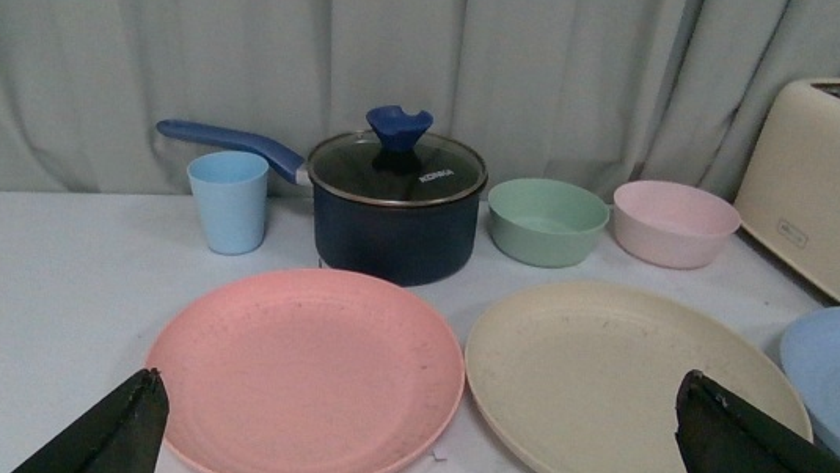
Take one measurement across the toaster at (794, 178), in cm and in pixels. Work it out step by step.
True size: about 18.4 cm
Edges: (794, 82), (794, 271)
Apparent size = 271 - 82 = 189 px
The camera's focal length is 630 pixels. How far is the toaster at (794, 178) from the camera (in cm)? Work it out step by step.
Depth = focal length * true size / apparent size = 630 * 18.4 / 189 = 61.3 cm
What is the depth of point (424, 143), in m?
0.613
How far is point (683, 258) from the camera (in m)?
0.601
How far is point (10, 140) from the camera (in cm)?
66.6
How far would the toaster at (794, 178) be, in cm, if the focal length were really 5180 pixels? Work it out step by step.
Depth = focal length * true size / apparent size = 5180 * 18.4 / 189 = 504.3 cm
